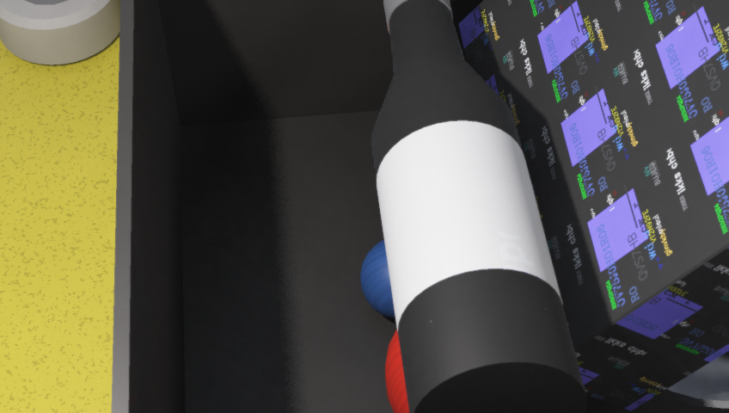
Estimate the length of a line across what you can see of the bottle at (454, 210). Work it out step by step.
Physical size ≈ 5.8 cm
Endpoints: (382, 221), (535, 198)
Size in pixels = √((535 − 382)² + (221 − 198)²) = 155 px
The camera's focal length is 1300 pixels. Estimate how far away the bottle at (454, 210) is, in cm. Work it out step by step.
Distance from the camera = focal length × physical size / size in pixels = 1300 × 5.8 / 155 = 48.6 cm
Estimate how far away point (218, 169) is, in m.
0.681
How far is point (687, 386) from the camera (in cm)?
54.2
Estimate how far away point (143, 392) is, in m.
0.443
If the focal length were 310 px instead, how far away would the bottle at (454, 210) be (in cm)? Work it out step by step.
Distance from the camera = focal length × physical size / size in pixels = 310 × 5.8 / 155 = 11.6 cm
